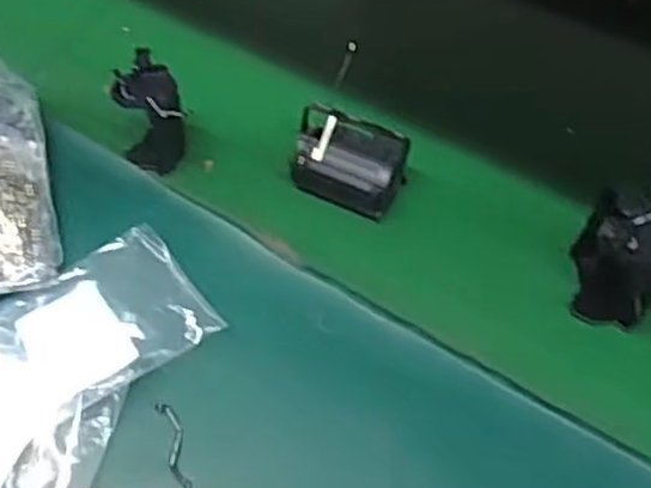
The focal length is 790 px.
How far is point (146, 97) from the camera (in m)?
0.499
